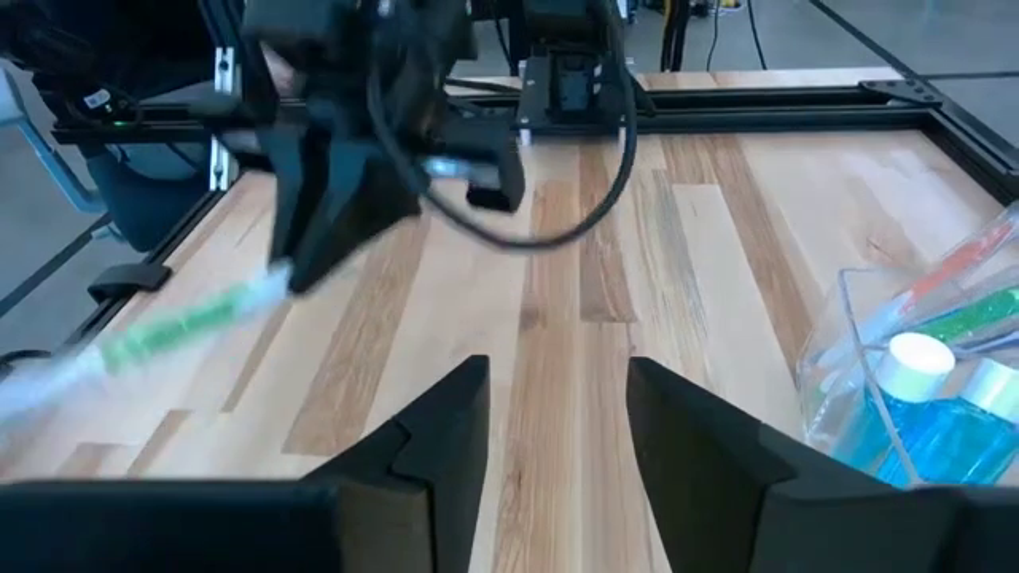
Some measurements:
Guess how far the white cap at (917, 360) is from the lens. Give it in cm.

21.0 centimeters from the camera.

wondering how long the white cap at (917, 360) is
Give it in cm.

close to 2.9 centimeters

